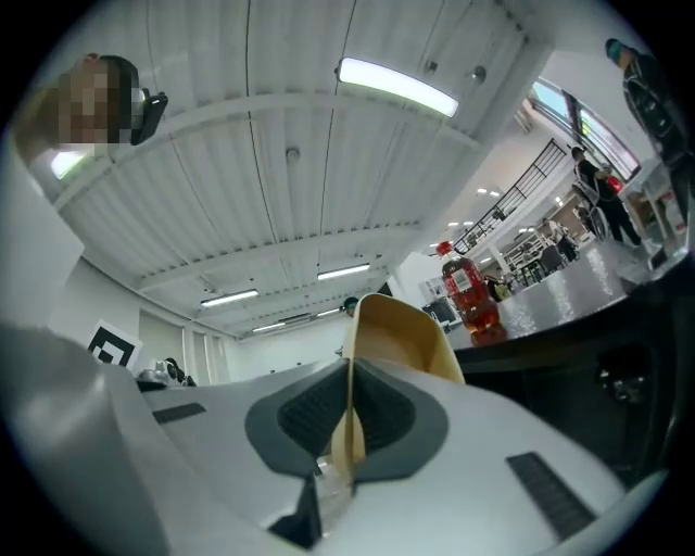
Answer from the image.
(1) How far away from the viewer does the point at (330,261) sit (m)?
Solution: 3.548 m from the camera.
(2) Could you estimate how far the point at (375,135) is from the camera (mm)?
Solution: Roughly 1452 mm from the viewpoint.
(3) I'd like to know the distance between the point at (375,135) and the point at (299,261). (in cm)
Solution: I'd say 242.5 cm.
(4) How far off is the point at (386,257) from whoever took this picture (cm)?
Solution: The camera is 428.9 cm from the point at (386,257).
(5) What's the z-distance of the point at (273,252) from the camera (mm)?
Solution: About 2417 mm.
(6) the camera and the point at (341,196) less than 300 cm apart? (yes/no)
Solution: Yes.
